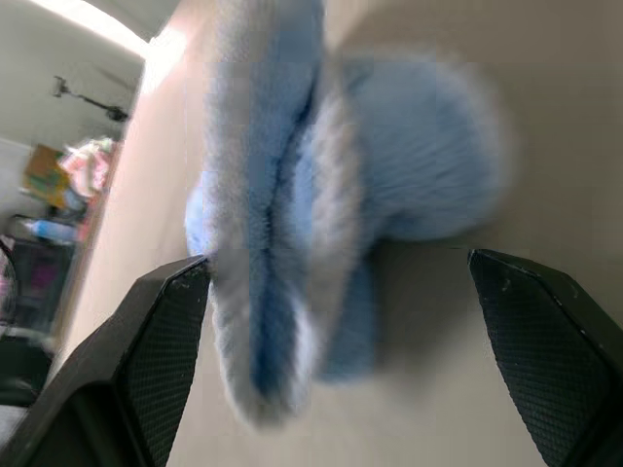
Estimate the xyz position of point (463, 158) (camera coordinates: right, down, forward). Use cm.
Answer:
(3.8, -1.8, 9.3)

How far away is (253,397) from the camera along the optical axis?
0.326 feet

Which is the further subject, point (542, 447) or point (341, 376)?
point (341, 376)

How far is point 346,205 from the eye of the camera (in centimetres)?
8.6

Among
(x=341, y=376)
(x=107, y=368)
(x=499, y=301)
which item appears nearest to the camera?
(x=107, y=368)

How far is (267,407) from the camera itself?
9.9 cm

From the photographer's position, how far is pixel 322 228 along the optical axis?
0.09 m

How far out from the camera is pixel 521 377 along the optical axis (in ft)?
0.25

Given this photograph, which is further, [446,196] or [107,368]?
[446,196]

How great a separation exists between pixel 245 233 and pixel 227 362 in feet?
0.11

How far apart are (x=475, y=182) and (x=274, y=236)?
5.1cm

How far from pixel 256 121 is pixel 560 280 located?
0.235ft

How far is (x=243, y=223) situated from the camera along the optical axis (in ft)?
0.30

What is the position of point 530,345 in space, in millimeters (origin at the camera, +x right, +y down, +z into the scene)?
(44, 22, 74)

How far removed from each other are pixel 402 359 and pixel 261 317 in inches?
1.88

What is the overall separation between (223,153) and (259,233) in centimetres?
2.1

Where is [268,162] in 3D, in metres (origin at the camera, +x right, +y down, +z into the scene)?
(-0.010, -0.017, 0.095)

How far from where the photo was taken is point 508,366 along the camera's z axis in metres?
0.08

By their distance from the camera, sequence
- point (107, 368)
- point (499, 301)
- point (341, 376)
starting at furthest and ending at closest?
point (341, 376) → point (499, 301) → point (107, 368)

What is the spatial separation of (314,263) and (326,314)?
0.01 meters

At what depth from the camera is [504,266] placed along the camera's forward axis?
0.272 ft

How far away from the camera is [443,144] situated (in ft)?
0.31

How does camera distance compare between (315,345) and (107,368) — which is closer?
(107,368)
